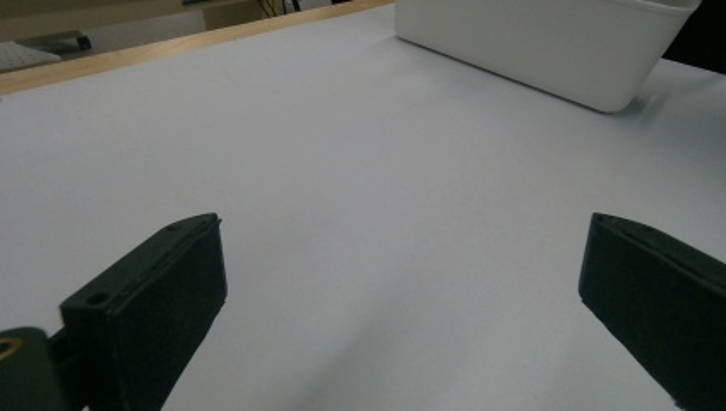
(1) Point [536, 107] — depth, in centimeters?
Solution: 34.7
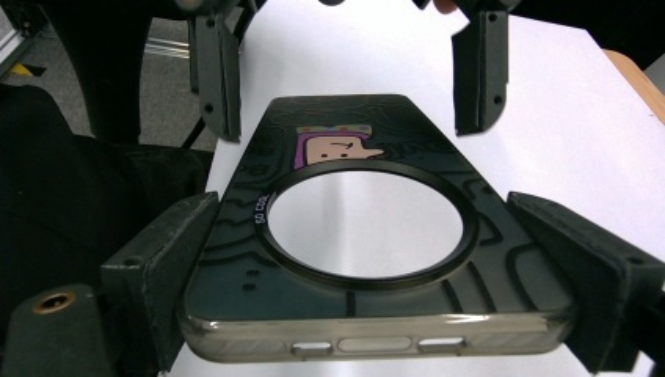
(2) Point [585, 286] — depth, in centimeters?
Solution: 6.6
